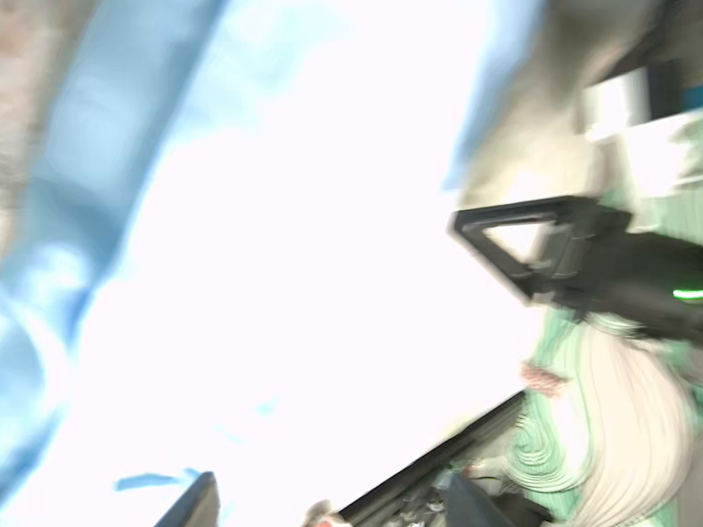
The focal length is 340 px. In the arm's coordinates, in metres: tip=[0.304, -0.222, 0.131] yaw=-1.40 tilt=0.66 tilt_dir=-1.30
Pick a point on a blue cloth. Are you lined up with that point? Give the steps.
Blue cloth: pixel (193, 53)
Spot straight below the gripper: (184, 313)
Gap right in the image: about 0.020 m
Gap up in the image: about 0.113 m
Image right, in the arm's axes = (cos(yaw), sin(yaw)) = (cos(-1.40), sin(-1.40)) = (0.170, -0.985)
Image up, in the arm's axes = (-sin(yaw), cos(yaw)) = (0.985, 0.170)
Move = gap right * image right + gap up * image up = 0.020 * (0.170, -0.985) + 0.113 * (0.985, 0.170) = (0.115, 0.000) m
Target = tip + move = (0.304, -0.222) + (0.115, 0.000) = (0.419, -0.222) m
Length of the move = sqrt(0.115^2 + 0.000^2) = 0.115 m
Lined up (within 0.02 m)? 0.115 >= 0.02, so no
